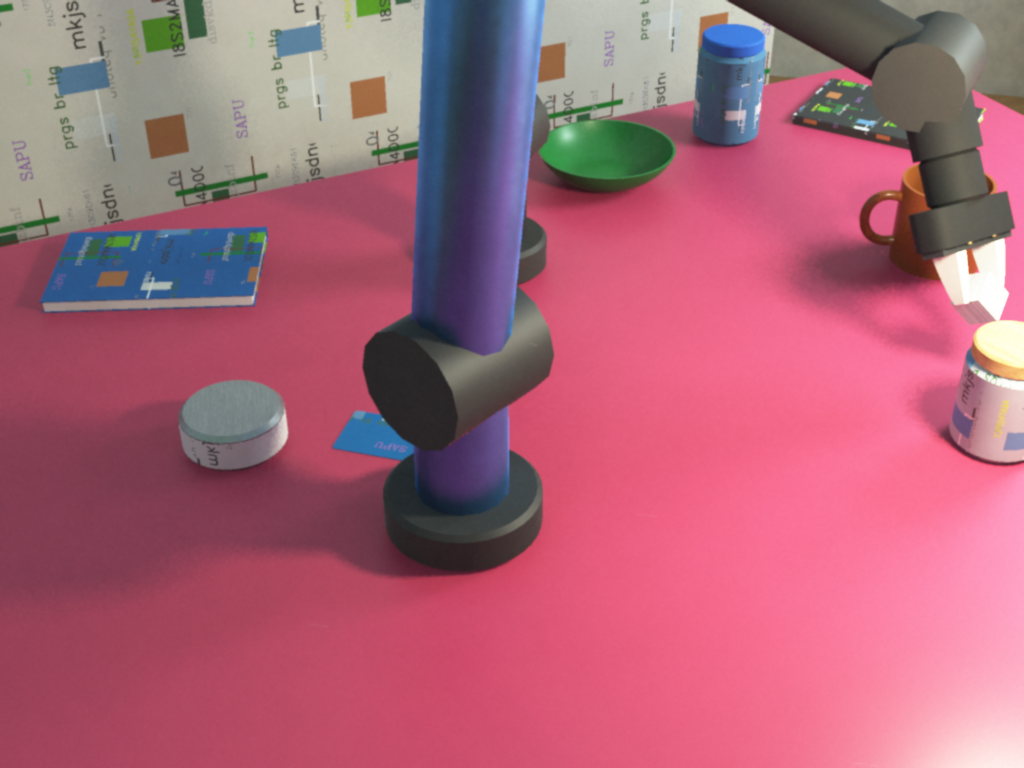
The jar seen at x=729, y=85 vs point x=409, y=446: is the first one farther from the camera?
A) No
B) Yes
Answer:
B
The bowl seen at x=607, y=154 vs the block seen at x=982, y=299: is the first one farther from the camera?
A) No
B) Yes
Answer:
B
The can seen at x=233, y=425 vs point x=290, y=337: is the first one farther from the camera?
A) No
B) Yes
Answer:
A
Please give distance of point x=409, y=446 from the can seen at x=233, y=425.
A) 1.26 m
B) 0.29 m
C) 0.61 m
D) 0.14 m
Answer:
D
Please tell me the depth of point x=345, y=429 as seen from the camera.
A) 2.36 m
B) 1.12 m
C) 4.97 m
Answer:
B
